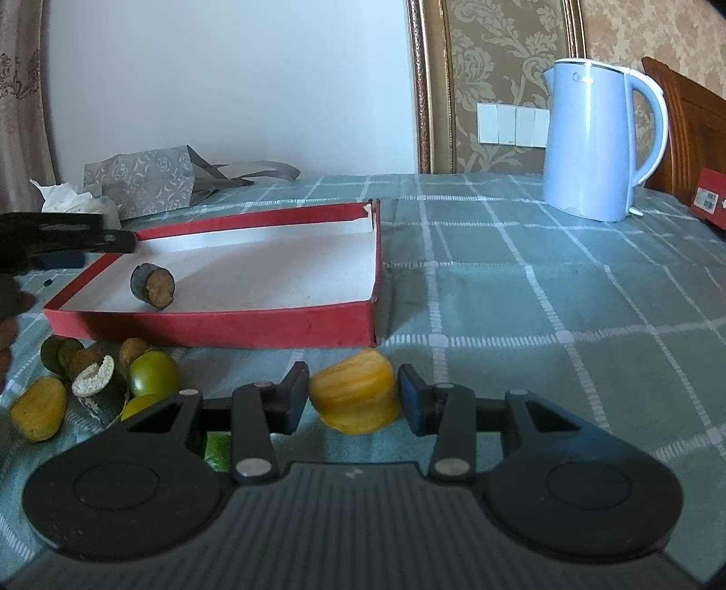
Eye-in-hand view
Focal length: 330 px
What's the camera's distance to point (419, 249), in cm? 32.8 cm
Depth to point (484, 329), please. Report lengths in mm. 216 mm
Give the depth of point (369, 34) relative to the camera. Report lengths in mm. 620 mm
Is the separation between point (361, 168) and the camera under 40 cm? No
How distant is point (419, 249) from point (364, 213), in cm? 7.3 cm
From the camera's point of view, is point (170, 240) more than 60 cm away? No
